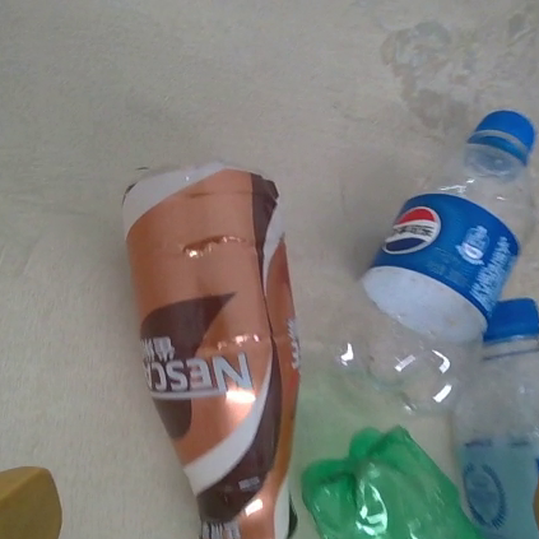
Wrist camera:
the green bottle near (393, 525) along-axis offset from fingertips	2.1 in.
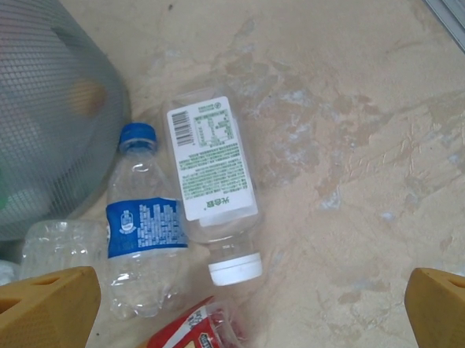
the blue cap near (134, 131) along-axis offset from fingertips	7.4 in.
